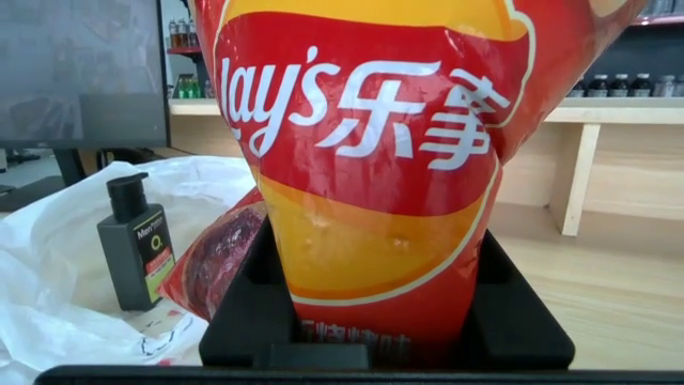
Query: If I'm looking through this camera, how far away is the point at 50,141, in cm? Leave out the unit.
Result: 68.8
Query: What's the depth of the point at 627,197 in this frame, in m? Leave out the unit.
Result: 0.500
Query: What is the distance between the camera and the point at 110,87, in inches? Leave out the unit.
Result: 26.0
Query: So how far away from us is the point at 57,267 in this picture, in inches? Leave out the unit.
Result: 13.8
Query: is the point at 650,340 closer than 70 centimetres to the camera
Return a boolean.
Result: True
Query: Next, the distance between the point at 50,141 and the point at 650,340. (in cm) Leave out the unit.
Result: 97.0
